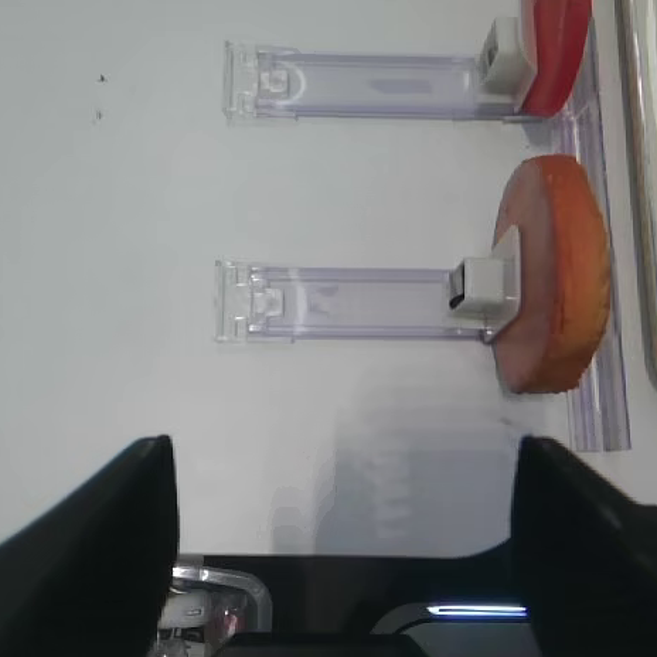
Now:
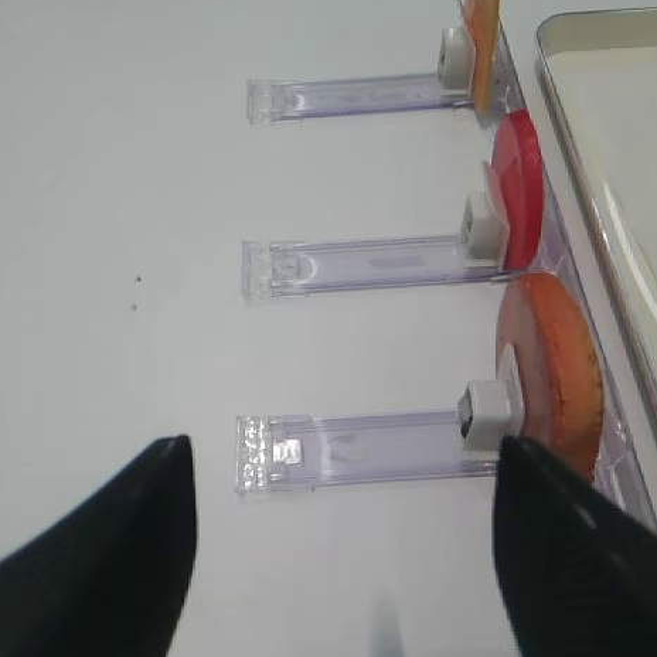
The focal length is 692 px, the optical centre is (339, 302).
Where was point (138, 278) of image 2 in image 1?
[100, 77]
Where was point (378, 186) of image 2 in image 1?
out of view
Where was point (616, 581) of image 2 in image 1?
on the gripper
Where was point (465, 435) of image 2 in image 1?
[453, 306]
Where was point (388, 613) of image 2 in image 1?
[356, 465]
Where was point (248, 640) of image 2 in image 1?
[222, 480]
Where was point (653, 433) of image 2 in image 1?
[640, 310]
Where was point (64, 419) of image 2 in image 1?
[27, 244]
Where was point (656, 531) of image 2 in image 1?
[621, 408]
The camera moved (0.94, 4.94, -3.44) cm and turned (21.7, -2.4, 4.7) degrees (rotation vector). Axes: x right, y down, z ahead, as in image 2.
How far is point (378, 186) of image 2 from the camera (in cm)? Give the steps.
Match in image 1: out of view, so can't triangulate
Estimated depth ≈ 43.9 cm
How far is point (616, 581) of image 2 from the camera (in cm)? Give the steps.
Match in image 1: it moves with the camera, so can't triangulate
Estimated depth ≈ 7.4 cm
